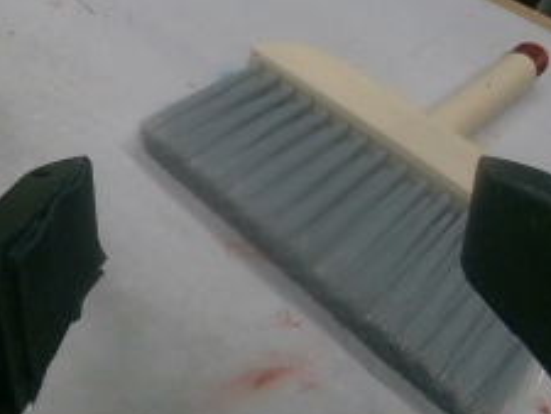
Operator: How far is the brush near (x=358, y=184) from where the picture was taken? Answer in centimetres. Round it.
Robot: 20
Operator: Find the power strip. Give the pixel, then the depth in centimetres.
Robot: power strip not found
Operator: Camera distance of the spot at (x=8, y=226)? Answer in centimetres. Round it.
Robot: 7
